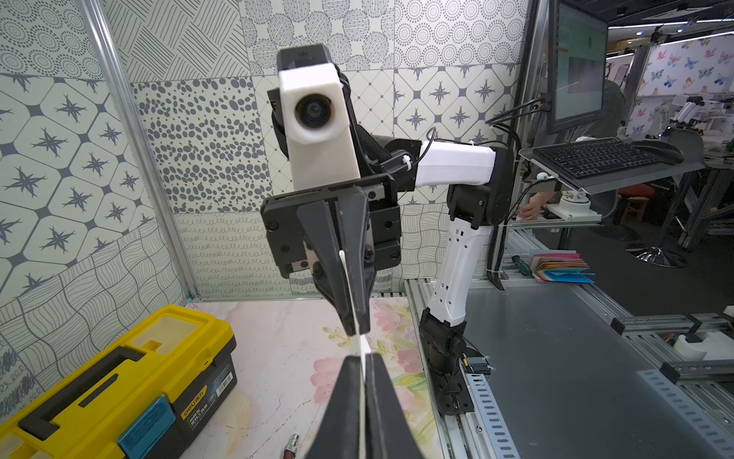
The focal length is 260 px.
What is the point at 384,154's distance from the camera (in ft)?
0.911

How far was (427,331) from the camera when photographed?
0.524 metres

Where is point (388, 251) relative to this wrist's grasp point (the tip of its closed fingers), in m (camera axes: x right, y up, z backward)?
(0.021, 0.029, -0.111)

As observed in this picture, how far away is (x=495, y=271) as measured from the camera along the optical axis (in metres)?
0.851

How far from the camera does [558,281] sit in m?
0.832

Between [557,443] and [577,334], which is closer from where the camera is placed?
[557,443]

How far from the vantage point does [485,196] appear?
41.7 cm

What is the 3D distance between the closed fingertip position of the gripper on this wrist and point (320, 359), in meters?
0.605

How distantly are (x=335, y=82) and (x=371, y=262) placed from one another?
112mm

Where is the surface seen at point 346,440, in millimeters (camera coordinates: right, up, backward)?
(-4, -48, -61)

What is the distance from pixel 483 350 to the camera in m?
0.634

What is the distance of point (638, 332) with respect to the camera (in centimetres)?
65.0

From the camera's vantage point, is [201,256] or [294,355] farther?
[201,256]

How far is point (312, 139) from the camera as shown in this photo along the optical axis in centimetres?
14.6

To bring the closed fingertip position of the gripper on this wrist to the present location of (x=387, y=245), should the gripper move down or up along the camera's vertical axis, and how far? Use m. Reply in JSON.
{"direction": "up", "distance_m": 0.034}

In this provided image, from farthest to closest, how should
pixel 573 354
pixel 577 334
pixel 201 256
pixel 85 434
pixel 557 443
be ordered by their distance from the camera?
pixel 201 256
pixel 577 334
pixel 573 354
pixel 557 443
pixel 85 434

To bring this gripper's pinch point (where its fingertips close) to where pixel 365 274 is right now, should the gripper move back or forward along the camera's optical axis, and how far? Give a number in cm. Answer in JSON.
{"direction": "forward", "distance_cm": 8.8}

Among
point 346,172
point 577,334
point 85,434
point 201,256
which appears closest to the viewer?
point 346,172

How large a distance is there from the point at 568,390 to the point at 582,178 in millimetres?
432

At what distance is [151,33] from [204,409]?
31.65 inches

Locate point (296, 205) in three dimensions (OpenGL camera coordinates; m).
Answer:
(-0.043, 0.011, -0.170)

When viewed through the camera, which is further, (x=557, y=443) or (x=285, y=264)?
(x=557, y=443)

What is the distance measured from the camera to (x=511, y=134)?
26.21 inches

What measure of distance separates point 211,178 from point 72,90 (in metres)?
0.312

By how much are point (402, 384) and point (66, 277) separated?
742mm

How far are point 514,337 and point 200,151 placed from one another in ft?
3.186

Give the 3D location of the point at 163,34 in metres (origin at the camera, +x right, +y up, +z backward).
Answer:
(-0.480, 0.428, -0.623)
